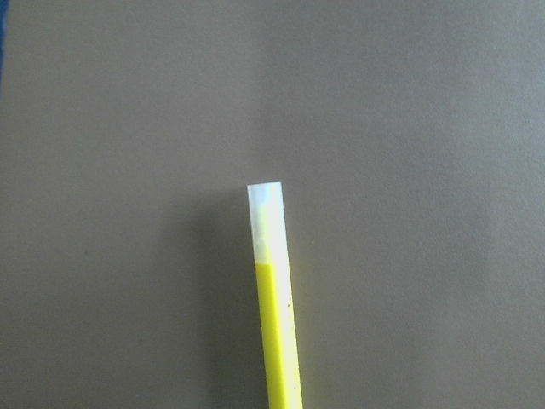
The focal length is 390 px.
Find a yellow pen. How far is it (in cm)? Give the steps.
Pixel: (266, 202)
Opposite edges: (258, 298), (291, 295)
Size in pixels = sqrt((291 - 258)^2 + (298 - 295)^2) = 33 px
Real size ≈ 1.5 cm
Distance from the camera = focal length * real size / size in pixels = 390 * 1.5 / 33 = 17.7 cm
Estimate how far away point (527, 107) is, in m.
0.189
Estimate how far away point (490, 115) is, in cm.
18.8
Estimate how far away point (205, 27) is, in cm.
18.2
